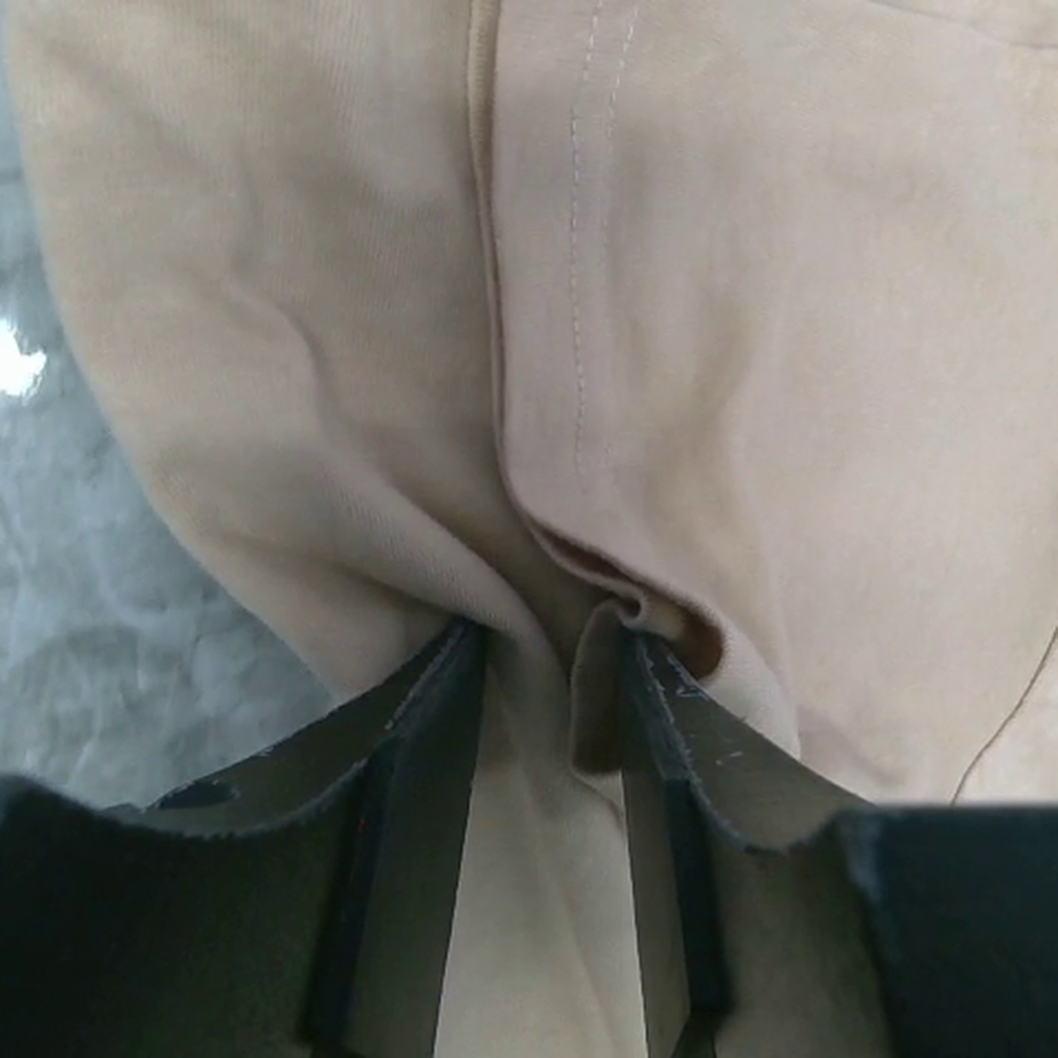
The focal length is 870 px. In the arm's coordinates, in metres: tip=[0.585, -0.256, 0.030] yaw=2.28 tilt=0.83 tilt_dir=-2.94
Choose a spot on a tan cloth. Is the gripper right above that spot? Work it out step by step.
Tan cloth: pixel (851, 325)
Spot straight below the gripper: (532, 628)
Error right in the image: about 0.072 m
Error up in the image: about 0.055 m
Image right, in the arm's axes = (cos(yaw), sin(yaw)) = (cos(2.28), sin(2.28)) = (-0.651, 0.759)
Image up, in the arm's axes = (-sin(yaw), cos(yaw)) = (-0.759, -0.651)
Move = error right * image right + error up * image up = 0.072 * (-0.651, 0.759) + 0.055 * (-0.759, -0.651) = (-0.089, 0.019) m
Target = tip + move = (0.585, -0.256) + (-0.089, 0.019) = (0.496, -0.237) m
Distance to move = sqrt((-0.089)^2 + 0.019^2) = 0.091 m
Lined up (within 0.02 m)? 0.091 >= 0.02, so no
